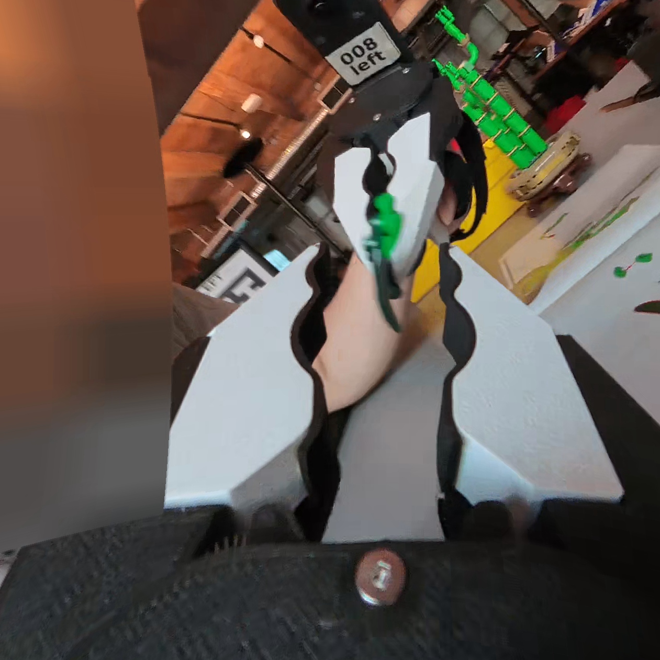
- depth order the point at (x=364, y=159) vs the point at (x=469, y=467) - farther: point at (x=364, y=159)
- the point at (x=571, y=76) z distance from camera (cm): 373
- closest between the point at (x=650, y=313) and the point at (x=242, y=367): point at (x=242, y=367)
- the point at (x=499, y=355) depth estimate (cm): 8
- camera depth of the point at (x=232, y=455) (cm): 7
